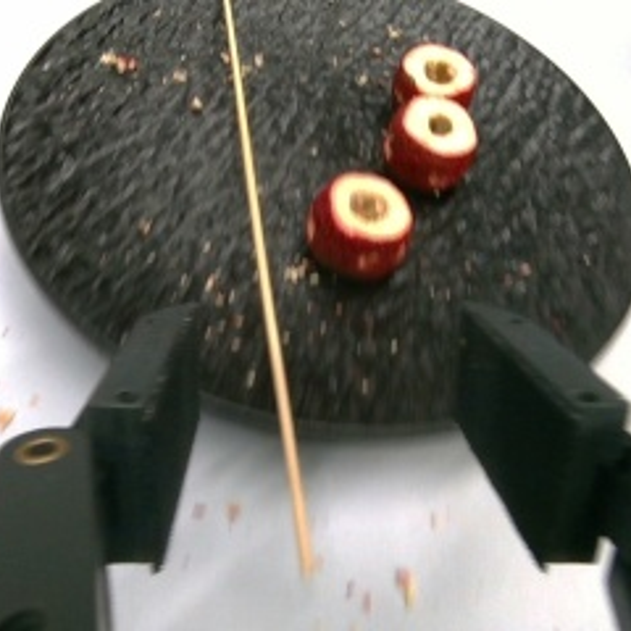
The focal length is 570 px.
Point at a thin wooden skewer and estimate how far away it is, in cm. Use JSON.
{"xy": [232, 32], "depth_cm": 22.3}
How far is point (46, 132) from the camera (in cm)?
17.6
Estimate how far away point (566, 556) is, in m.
0.076
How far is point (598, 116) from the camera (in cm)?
20.9
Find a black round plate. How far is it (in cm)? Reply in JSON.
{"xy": [119, 161], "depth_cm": 18.3}
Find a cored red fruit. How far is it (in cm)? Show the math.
Position in the image: (358, 219)
Opposite edges: (308, 215), (409, 235)
Span in pixels = √((409 - 308)² + (235 - 215)²) = 103 px
Real span ≈ 3.0 cm
Distance from the camera = focal length × real span / span in pixels = 570 × 3.0 / 103 = 16.6 cm
